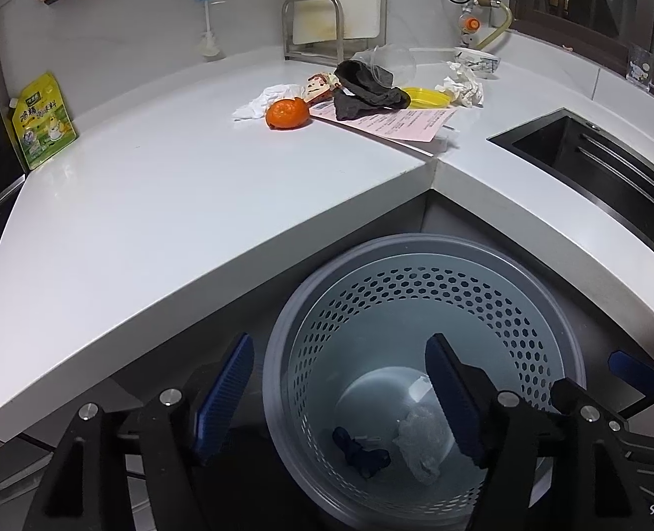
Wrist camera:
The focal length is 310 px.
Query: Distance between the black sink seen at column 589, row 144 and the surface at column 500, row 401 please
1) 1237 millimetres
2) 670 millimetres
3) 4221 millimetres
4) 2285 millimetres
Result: 2
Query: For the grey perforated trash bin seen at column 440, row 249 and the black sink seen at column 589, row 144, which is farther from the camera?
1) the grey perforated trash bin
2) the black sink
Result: 2
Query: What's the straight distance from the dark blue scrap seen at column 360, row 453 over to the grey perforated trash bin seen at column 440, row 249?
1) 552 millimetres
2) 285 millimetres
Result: 2
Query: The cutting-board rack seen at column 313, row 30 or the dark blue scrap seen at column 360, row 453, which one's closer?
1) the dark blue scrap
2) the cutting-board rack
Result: 1
